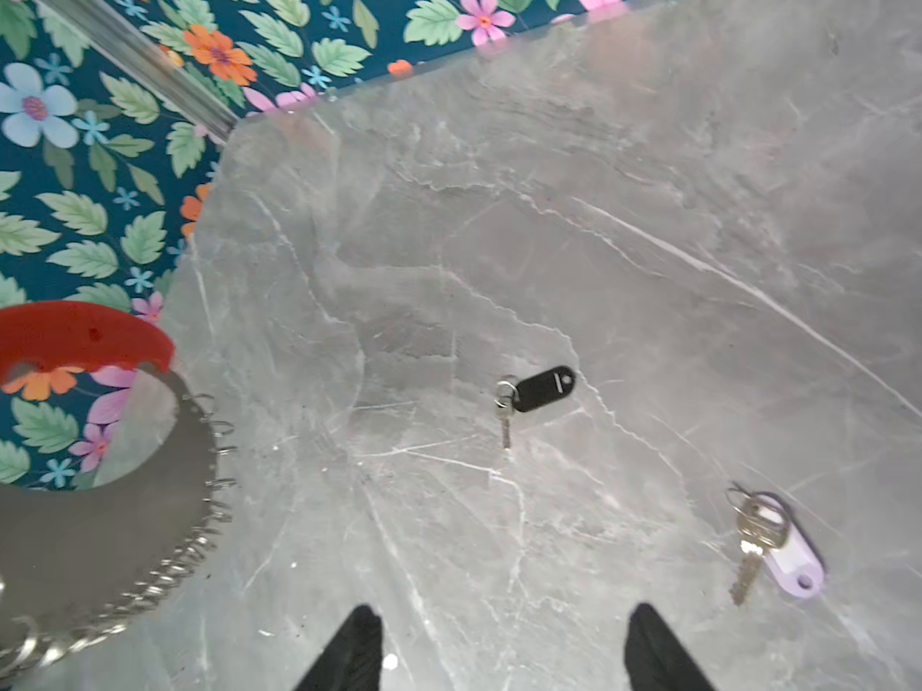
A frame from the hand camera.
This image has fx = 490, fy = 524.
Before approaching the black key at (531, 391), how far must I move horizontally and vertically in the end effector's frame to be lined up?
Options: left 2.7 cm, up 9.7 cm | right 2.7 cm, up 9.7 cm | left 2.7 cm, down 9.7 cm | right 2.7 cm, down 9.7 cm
right 2.7 cm, down 9.7 cm
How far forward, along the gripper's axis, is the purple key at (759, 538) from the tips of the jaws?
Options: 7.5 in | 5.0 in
5.0 in
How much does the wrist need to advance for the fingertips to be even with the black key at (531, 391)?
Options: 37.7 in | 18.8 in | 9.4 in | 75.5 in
9.4 in
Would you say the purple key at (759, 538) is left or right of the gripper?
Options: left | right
right
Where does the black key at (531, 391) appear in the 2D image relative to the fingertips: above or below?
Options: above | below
above
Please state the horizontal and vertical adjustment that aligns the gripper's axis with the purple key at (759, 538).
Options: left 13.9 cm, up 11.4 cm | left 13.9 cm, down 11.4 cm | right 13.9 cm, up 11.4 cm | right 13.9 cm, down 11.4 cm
right 13.9 cm, down 11.4 cm
